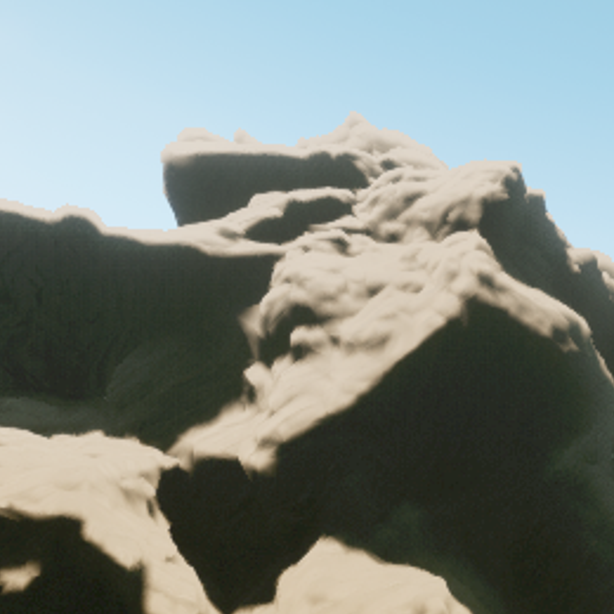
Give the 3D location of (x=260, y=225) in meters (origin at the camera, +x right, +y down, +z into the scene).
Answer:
(-3.14, -5.41, 53.73)

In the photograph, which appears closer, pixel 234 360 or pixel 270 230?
pixel 234 360

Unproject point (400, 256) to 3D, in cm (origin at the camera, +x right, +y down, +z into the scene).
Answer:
(607, -307, 4938)

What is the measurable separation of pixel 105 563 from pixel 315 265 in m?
26.4

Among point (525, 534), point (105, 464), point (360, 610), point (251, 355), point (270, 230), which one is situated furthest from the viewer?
point (270, 230)

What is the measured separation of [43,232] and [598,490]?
122 ft

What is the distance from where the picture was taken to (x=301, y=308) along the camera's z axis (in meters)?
44.9

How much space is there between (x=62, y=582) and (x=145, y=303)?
82.2 feet

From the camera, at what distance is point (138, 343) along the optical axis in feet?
161

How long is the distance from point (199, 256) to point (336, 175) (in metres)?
19.3

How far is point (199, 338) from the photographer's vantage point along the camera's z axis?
4678 centimetres

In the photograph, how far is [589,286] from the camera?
6136cm

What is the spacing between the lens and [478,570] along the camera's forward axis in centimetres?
3594

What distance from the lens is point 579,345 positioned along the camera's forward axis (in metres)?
44.0

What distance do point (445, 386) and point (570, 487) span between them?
10.2 m

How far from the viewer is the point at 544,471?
135 ft

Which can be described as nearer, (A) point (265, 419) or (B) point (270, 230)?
(A) point (265, 419)

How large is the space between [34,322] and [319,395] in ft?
66.5

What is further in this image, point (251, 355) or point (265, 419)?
point (251, 355)

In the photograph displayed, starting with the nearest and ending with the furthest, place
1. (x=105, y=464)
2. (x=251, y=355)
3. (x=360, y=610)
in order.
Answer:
(x=360, y=610) → (x=105, y=464) → (x=251, y=355)

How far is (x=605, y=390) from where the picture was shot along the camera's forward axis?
4515 cm

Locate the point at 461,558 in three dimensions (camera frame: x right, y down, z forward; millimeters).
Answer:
(7596, 12362, 35582)

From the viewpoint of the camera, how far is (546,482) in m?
42.0
